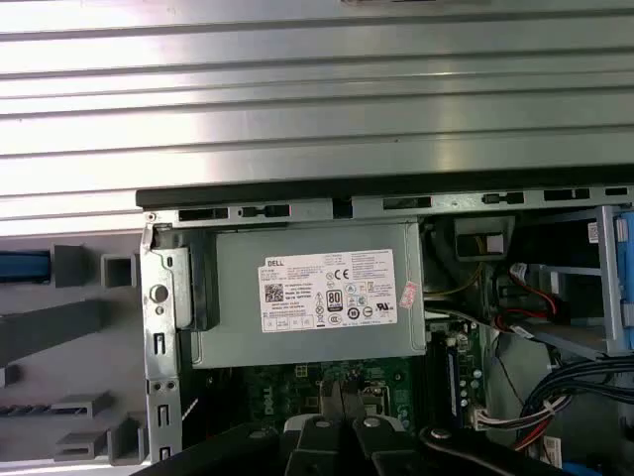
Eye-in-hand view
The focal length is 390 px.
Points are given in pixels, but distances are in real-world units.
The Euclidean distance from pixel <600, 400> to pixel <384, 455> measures 39.9 cm.
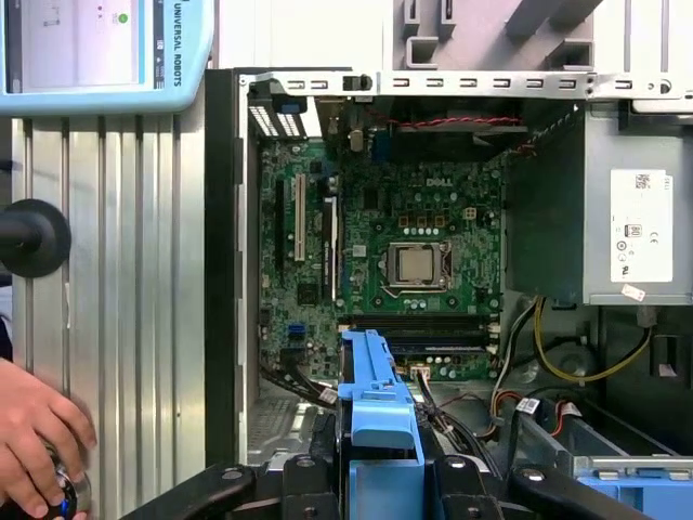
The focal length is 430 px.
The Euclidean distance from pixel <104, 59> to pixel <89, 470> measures 43.1 cm.
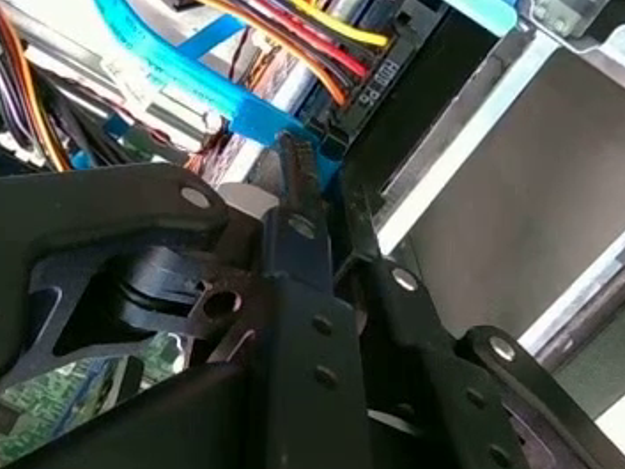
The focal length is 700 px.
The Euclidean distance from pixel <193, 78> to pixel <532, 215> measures 13.0 cm.
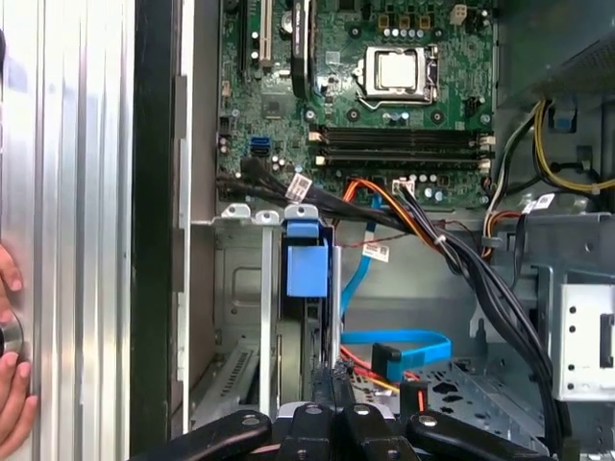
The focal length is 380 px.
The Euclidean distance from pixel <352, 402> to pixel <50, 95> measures 39.3 cm.
